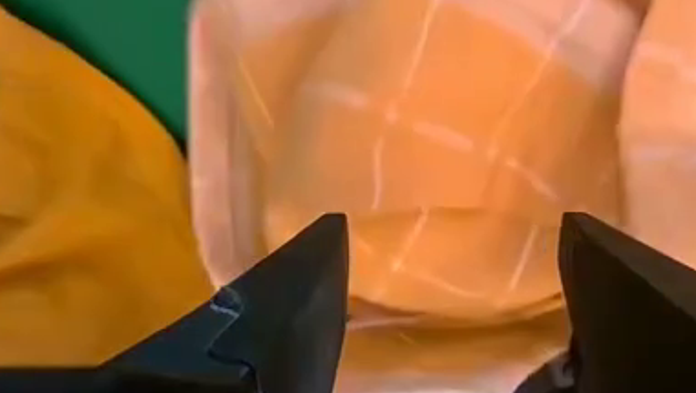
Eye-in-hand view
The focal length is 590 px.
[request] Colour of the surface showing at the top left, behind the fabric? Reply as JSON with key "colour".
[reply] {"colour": "green"}
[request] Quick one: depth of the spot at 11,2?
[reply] Around 18.8 cm.
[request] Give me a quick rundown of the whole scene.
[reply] Close-up wrist view with two dark gripper fingers reaching in from the bottom corners over a peach-orange checked cloth. A plain mustard-orange cloth lies on the left, and a bit of green background shows at the top left. The picture is a little blurry.
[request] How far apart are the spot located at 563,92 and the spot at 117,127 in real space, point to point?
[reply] Around 13.9 cm.
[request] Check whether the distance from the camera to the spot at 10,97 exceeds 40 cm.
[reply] No.
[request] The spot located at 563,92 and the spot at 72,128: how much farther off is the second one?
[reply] Around 4.8 cm.
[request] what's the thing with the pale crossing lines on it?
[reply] a piece of checked fabric
